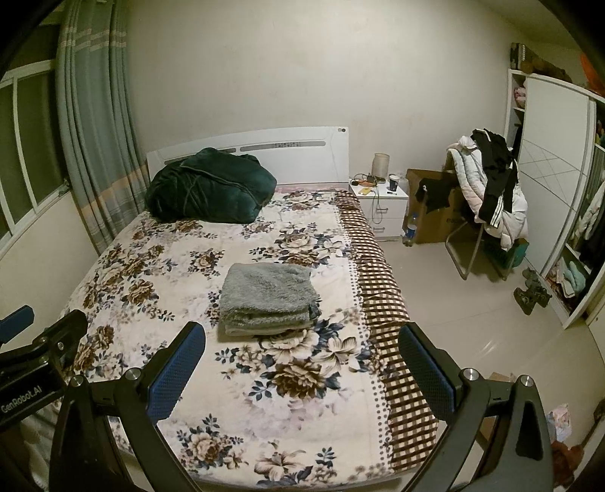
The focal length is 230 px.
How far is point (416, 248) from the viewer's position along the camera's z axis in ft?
6.67

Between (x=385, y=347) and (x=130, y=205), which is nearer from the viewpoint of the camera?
(x=385, y=347)

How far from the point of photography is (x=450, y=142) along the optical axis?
72.15 inches

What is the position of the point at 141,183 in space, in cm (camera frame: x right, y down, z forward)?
(-150.1, -67.7, 174.1)

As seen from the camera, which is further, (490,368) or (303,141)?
(303,141)

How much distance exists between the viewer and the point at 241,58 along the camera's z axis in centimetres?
134.0

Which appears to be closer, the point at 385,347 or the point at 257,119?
the point at 385,347

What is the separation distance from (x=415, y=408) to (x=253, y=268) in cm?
73.0

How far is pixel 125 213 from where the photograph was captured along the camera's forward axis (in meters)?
1.56

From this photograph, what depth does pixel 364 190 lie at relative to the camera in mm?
1894

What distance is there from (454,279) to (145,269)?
87.64 inches

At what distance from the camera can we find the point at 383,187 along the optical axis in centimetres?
193.1

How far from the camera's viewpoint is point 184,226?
4.580 ft

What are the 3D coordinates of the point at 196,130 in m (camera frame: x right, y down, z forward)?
(-0.918, -1.088, 1.680)

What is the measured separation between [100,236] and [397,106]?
2.69m

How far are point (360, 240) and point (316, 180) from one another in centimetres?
98.9

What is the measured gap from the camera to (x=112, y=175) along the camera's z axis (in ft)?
4.38

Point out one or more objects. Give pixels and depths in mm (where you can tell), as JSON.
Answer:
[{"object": "floral bedspread", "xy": [182, 272], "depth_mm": 1043}, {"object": "fluffy grey towel", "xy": [267, 297]}, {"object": "white nightstand", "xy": [382, 206], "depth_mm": 1884}, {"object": "wardrobe", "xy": [560, 181]}]
